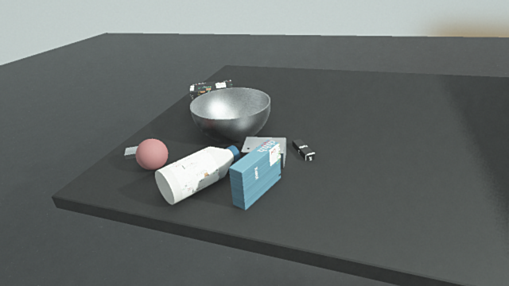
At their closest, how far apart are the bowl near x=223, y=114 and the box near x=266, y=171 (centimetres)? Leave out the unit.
9.8
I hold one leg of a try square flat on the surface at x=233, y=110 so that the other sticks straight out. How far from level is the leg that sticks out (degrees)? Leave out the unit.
35
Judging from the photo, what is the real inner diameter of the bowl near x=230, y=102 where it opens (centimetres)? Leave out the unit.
17.1
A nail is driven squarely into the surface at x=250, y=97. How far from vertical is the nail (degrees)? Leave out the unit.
80
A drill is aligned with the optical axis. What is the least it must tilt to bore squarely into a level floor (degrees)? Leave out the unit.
60
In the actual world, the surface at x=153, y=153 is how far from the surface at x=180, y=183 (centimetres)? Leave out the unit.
11.9
